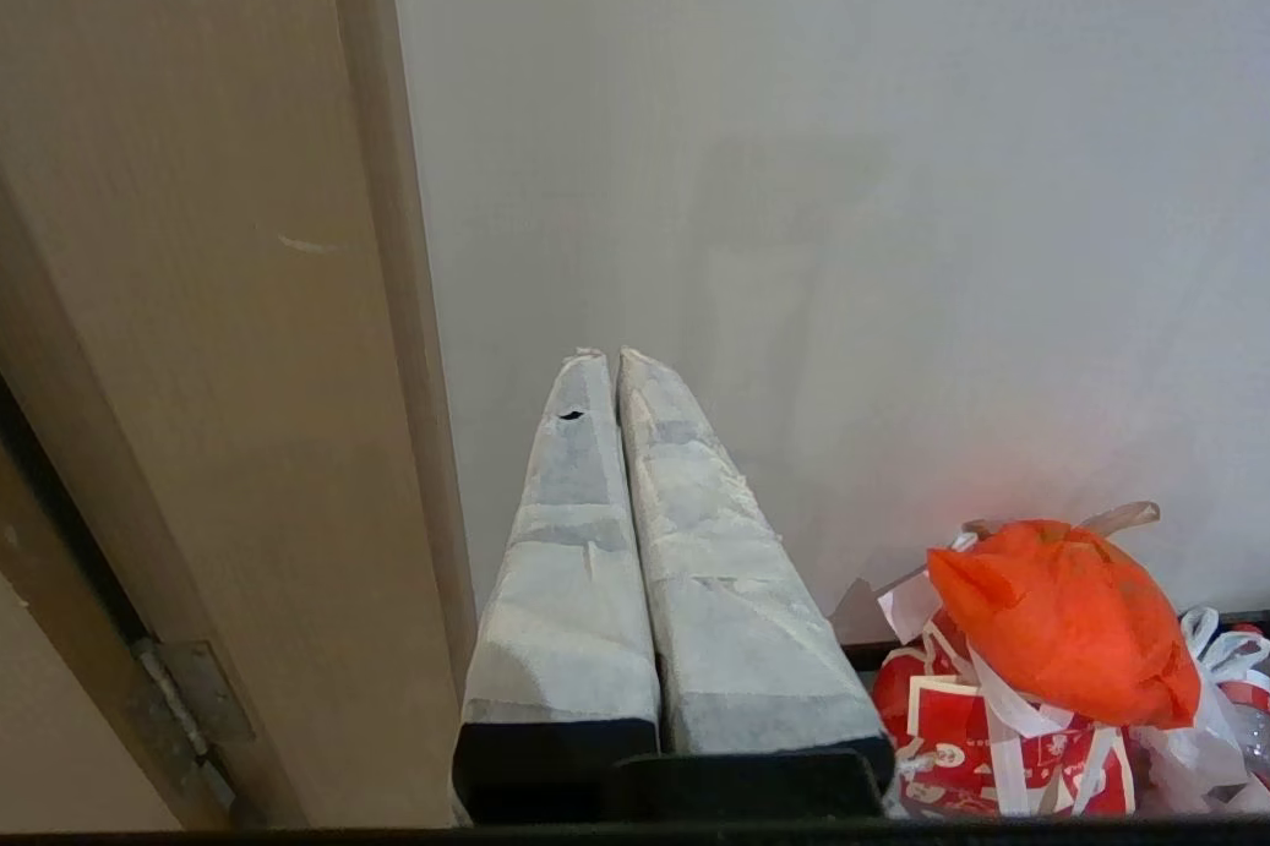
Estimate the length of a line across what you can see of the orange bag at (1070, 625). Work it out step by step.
Actual size ≈ 18.7 cm
Edges: (969, 638), (1175, 613)
Apparent size = √((1175 − 969)² + (638 − 613)²) = 208 px
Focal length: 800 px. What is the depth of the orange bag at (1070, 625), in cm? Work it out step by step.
Depth = focal length × actual size / apparent size = 800 × 18.7 / 208 = 71.9 cm
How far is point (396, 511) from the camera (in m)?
0.538
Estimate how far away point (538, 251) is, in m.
0.604
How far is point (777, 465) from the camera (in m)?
0.767
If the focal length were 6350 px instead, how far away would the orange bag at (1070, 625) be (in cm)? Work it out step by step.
Depth = focal length × actual size / apparent size = 6350 × 18.7 / 208 = 570.9 cm
